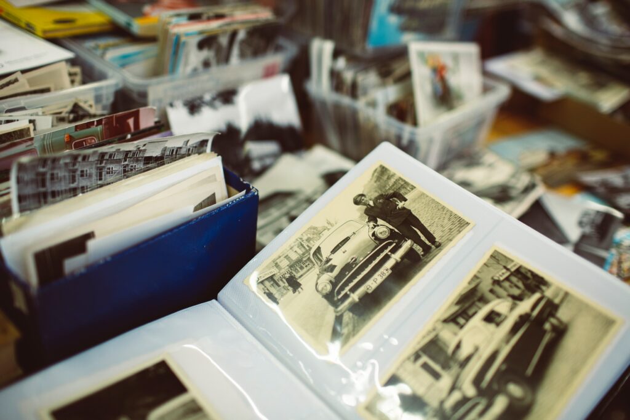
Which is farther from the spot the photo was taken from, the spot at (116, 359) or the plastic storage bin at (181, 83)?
plastic storage bin at (181, 83)
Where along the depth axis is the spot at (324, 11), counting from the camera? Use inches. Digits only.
36.6
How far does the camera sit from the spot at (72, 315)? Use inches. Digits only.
19.1
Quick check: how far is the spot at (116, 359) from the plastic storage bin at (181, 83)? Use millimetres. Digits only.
401
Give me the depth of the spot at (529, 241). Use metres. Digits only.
0.550
